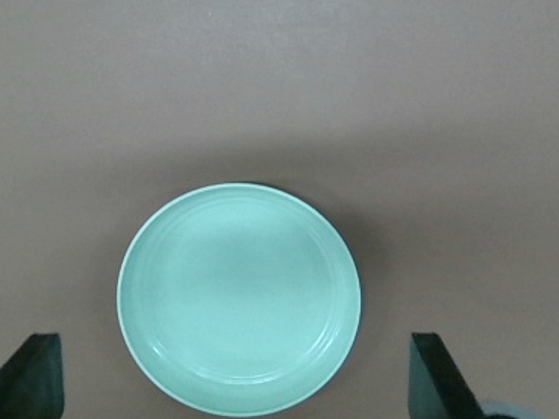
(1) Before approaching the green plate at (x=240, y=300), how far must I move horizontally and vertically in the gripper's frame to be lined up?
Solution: 0.8 inches to the left and 4.6 inches down.
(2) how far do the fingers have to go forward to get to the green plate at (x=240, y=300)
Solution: ~12.8 inches.
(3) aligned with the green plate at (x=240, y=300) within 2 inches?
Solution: No.
